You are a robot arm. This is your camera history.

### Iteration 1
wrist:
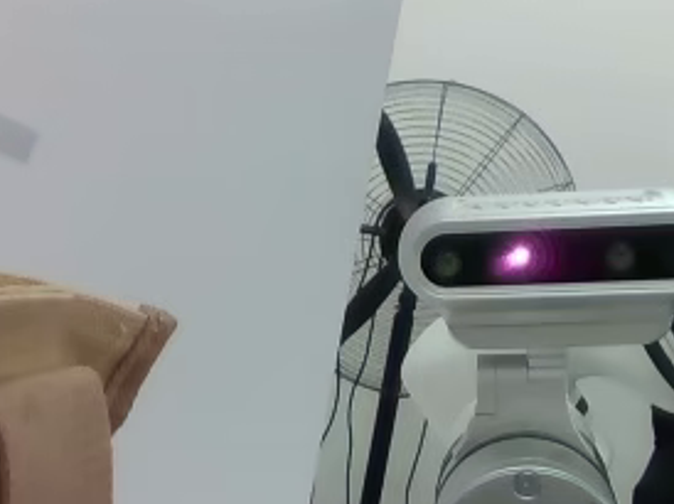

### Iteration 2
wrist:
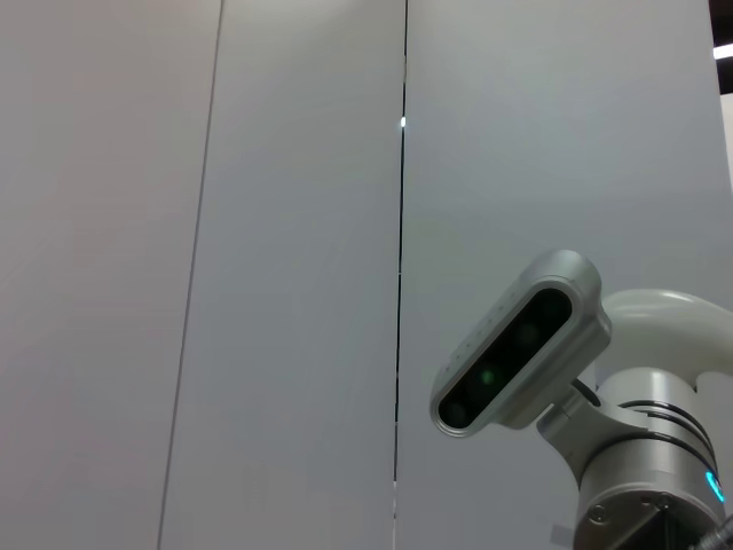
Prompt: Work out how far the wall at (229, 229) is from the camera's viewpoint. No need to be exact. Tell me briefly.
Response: The depth of the wall at (229, 229) is 0.6m.

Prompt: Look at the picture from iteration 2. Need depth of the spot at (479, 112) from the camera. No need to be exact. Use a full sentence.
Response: The range from the camera to the spot at (479, 112) is 0.9m.

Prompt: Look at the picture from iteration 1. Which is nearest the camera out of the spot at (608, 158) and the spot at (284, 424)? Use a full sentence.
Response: For the spot at (608, 158) versus the spot at (284, 424), closer to the camera is the spot at (284, 424).

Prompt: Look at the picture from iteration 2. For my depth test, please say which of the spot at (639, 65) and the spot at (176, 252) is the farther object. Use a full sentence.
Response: Between the spot at (639, 65) and the spot at (176, 252), the greater distance from the camera belongs to the spot at (639, 65).

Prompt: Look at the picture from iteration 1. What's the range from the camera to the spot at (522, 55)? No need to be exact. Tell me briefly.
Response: The spot at (522, 55) sits 2.2m from the camera.

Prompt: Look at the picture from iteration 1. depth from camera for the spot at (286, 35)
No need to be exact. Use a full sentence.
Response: The picture puts the spot at (286, 35) at a depth of 0.8m.

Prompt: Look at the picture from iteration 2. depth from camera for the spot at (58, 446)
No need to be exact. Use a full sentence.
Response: Looking through the camera, the spot at (58, 446) is about 0.4m away.

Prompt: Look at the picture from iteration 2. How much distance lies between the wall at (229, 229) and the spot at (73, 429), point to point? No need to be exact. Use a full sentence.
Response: The spot at (73, 429) lies at a distance from the wall at (229, 229) of about 0.2m.

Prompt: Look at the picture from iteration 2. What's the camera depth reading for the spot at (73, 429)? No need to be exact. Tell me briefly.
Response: Measured from the camera, the spot at (73, 429) is 0.4m away.

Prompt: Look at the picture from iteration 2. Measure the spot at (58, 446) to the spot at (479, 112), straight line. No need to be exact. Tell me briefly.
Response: Straight-line distance, the spot at (58, 446) to the spot at (479, 112): 0.7m.

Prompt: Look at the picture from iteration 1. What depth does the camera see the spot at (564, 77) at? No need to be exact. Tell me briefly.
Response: The spot at (564, 77) is at a depth of 2.2m.

